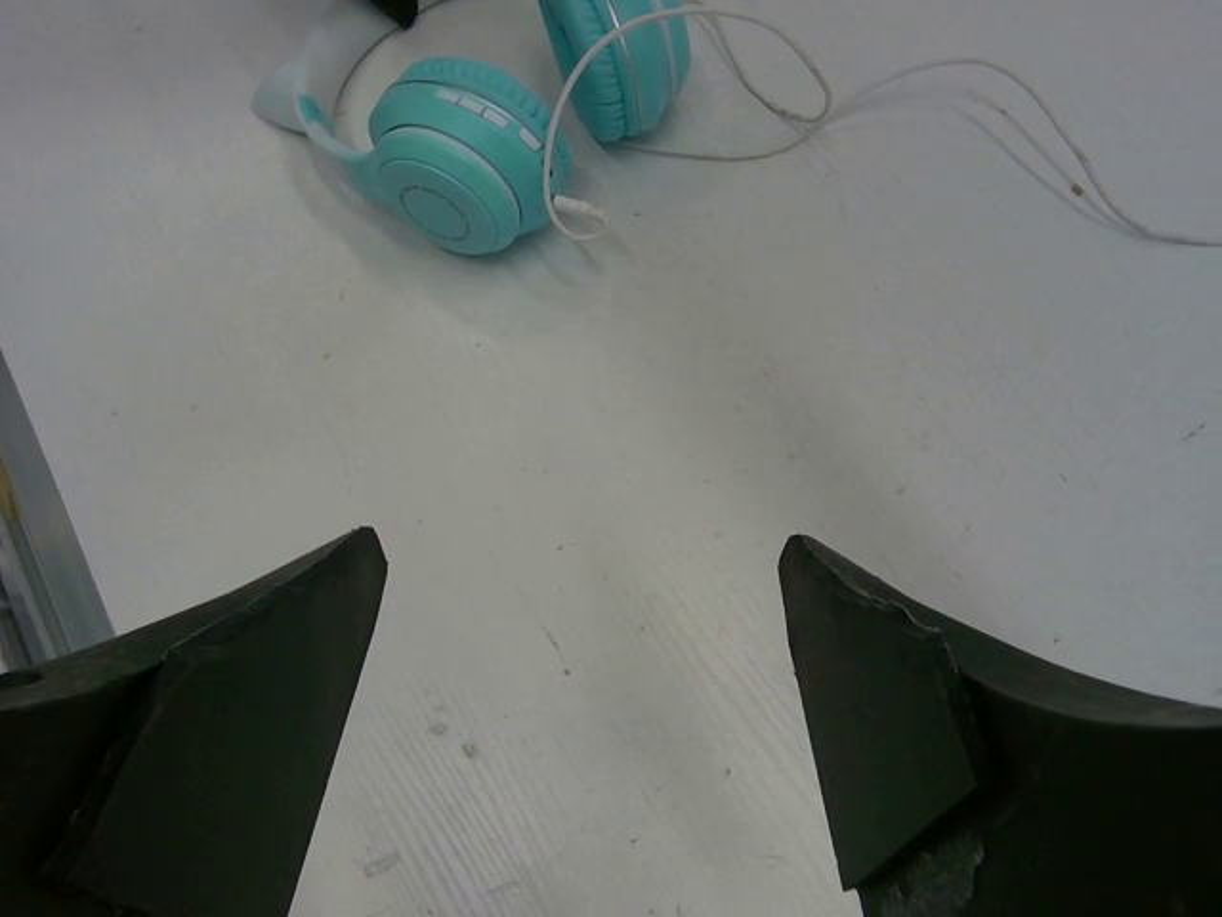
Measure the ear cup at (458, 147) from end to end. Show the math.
Real size ≈ 7.9 cm
Endpoints: (456, 251), (460, 60)
Size in the image = √((460 − 456)² + (251 − 60)²) = 191 px
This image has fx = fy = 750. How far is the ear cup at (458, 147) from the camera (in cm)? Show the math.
Distance = focal length × real size / size in the image = 750 × 7.9 / 191 = 31.0 cm
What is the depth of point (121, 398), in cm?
35.0
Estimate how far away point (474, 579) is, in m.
0.31
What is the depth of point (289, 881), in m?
0.11
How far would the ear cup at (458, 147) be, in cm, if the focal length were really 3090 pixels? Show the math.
Distance = focal length × real size / size in the image = 3090 × 7.9 / 191 = 127.8 cm
